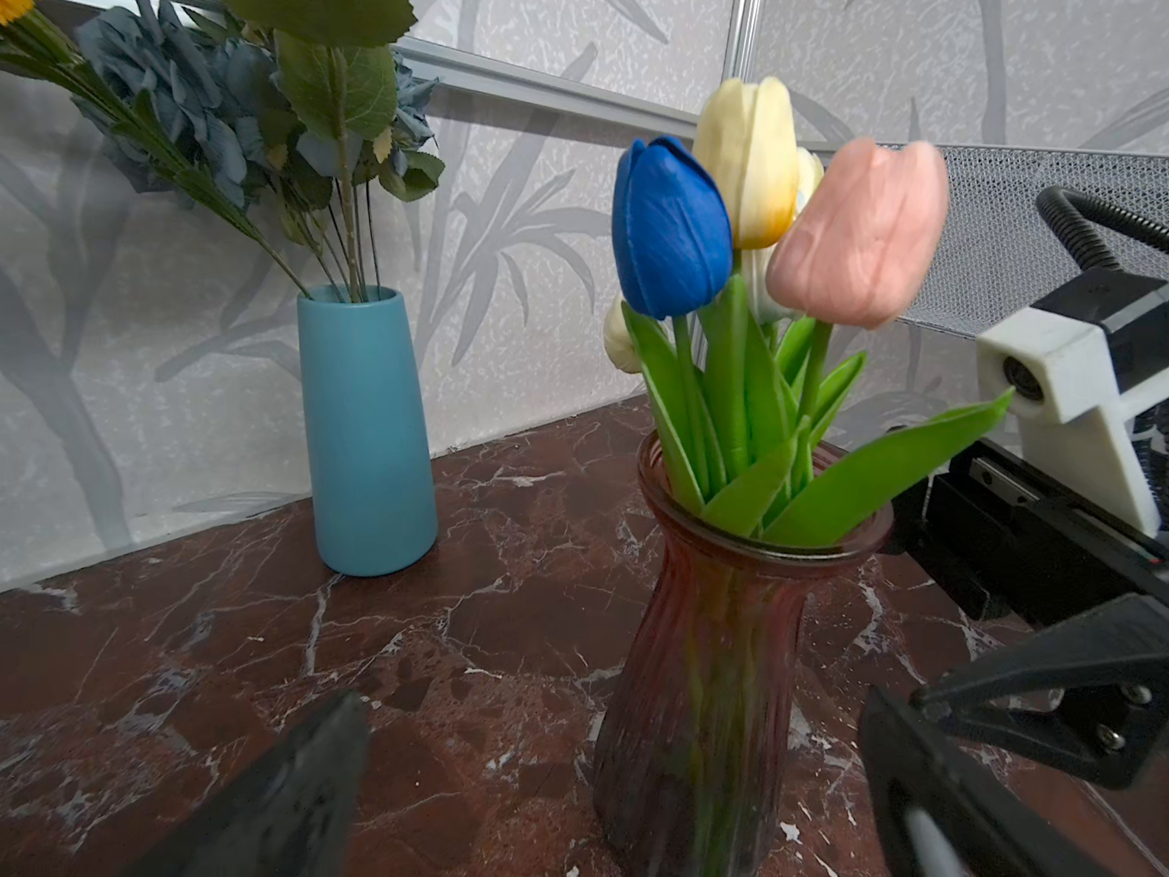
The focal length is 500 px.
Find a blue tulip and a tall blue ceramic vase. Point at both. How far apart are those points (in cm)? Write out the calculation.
Blue tulip: pixel (670, 212), depth ~ 12.6 cm
Tall blue ceramic vase: pixel (369, 458), depth ~ 38.3 cm
Offset in the image plane ~ 21.3 cm
Depth offset = 38.3 - 12.6 = 25.7 cm
Straight-line distance = sqrt(offset in the image plane**2 + depth offset**2) = sqrt(21.3**2 + 25.7**2) = 33.4 cm
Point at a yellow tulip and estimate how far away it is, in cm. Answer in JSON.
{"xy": [744, 144], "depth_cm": 13.9}
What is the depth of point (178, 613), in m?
0.378
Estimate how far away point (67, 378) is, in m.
0.396
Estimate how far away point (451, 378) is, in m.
0.640
